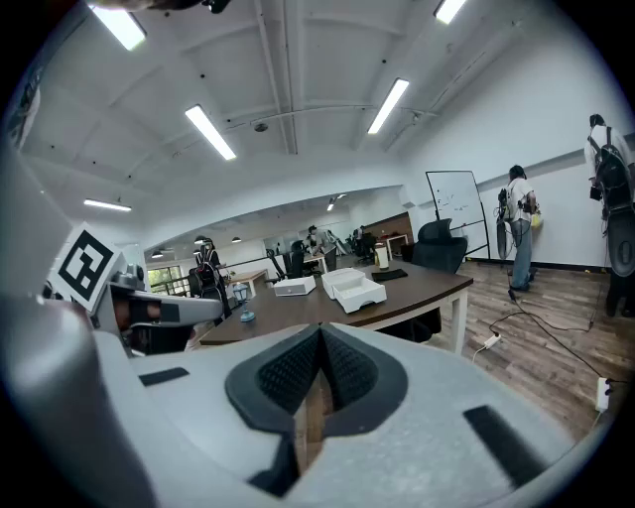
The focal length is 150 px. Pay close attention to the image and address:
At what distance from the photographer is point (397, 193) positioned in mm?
3986

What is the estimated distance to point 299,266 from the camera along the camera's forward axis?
2096mm

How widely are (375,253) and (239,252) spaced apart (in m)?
4.533

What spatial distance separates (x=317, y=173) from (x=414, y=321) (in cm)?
357.3

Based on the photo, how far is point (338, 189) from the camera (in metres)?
3.445

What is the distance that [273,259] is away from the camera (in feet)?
8.746

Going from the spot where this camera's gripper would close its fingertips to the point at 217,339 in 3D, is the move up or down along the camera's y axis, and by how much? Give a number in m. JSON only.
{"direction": "down", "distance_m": 0.316}

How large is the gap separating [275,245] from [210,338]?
4249 mm

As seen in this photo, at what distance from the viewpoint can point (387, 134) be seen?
2.915 metres

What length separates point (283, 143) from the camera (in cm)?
311.7

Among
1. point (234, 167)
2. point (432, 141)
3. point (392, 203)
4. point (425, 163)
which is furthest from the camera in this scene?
point (392, 203)

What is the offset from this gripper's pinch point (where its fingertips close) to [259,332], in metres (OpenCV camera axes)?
(-0.222, 0.274, 0.411)

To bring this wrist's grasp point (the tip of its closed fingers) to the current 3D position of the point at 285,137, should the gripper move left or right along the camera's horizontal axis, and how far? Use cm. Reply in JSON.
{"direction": "left", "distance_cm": 70.4}

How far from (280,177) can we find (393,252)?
3.979 metres

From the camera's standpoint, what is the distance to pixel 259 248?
14.934 feet

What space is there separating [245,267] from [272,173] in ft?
7.789

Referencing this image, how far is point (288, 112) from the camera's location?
1717 millimetres

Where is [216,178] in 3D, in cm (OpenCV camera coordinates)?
(-258.0, -181.7, 316.4)

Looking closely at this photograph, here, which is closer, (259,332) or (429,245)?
(259,332)

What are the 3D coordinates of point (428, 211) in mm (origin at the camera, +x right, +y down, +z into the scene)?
(2649, -904, 3064)

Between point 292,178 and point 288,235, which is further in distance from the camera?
point 288,235

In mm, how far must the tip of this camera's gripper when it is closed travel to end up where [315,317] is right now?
510

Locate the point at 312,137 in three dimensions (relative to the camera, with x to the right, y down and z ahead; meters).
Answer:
(-0.142, -2.636, 3.029)

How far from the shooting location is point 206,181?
3138 mm

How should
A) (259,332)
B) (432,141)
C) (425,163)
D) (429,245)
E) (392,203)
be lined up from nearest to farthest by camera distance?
(259,332) → (429,245) → (432,141) → (425,163) → (392,203)

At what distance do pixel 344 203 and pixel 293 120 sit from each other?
3287 mm

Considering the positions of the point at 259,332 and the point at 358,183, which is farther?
the point at 358,183
